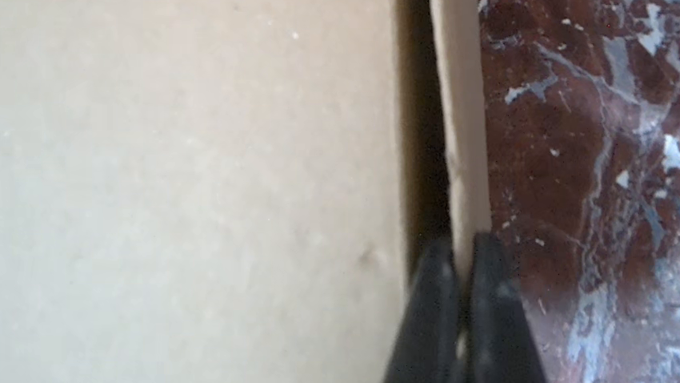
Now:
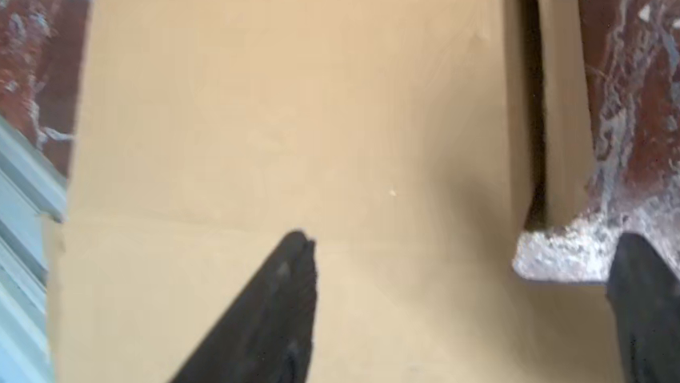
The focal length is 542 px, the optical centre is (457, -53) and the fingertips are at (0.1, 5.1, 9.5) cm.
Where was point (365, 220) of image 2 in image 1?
out of view
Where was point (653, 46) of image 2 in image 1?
[633, 217]
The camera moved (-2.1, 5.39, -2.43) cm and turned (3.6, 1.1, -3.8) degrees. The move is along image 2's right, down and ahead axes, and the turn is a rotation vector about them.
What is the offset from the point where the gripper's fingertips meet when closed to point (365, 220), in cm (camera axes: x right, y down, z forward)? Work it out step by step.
In image 1: out of view, so can't triangulate
Depth by eye: about 14.0 cm
Right of the camera: about -2.4 cm
Down from the camera: about 6.6 cm
From the fingertips = (right, down, depth) - fingertips = (-2.4, 6.6, 14.0) - (0.1, 5.1, 9.5) = (-2.5, 1.5, 4.5) cm
Between the fingers? no
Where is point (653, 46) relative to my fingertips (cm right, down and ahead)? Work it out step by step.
In image 1: (633, 217)
Lens distortion: small
Without the rotation = (633, 217) rotated by (-3.6, -1.1, 3.8) degrees = (608, 270)
Disparity in y = 270 - 46 = 224 px
Pixels from centre = 270 - (-53) = 323 px
Depth = (focal length * move down - pixels from centre * move ahead) / disparity = (542 * 5.39 - 323 * (-2.43)) / 224 = (2921.38 - (-784.89)) / 224 = 3706.27 / 224 = 16.5 cm
Right of the camera: about 6.0 cm
Down from the camera: about 2.8 cm
From the fingertips = (right, down, depth) - fingertips = (6.0, 2.8, 16.5) - (0.1, 5.1, 9.5) = (5.9, -2.3, 7.0) cm
Between the fingers? no
